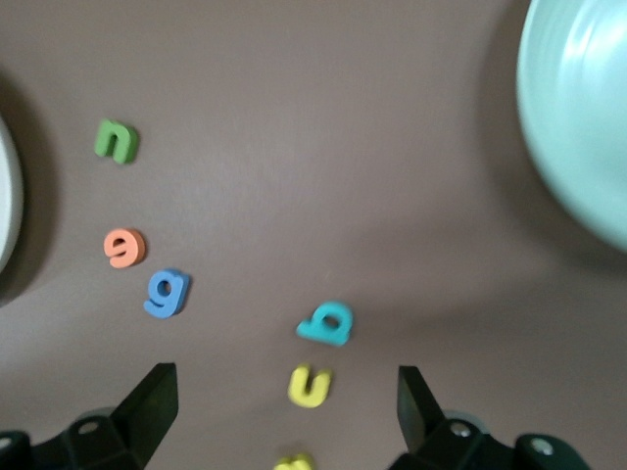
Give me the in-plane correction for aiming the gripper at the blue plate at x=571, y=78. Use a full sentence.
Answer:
Relative to where the gripper currently aims, the blue plate at x=571, y=78 lies 14.8 cm right and 13.9 cm up.
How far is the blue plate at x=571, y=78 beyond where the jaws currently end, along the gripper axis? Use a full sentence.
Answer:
The fingertips would draw even with the blue plate at x=571, y=78 after a forward move of 5.3 cm.
